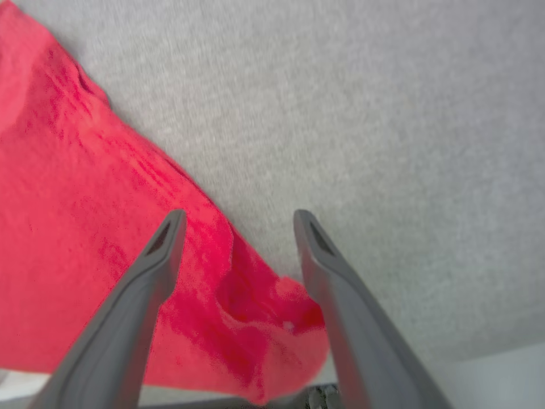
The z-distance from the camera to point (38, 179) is 14.3 centimetres.
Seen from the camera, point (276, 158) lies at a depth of 13.9 centimetres.
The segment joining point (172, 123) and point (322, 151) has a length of 8.3 centimetres.
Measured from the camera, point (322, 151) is 13.4 centimetres away.
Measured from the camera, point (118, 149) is 13.8 centimetres away.
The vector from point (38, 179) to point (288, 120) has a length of 14.6 centimetres.
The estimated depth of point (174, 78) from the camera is 14.7 centimetres.
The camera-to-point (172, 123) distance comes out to 14.8 centimetres.
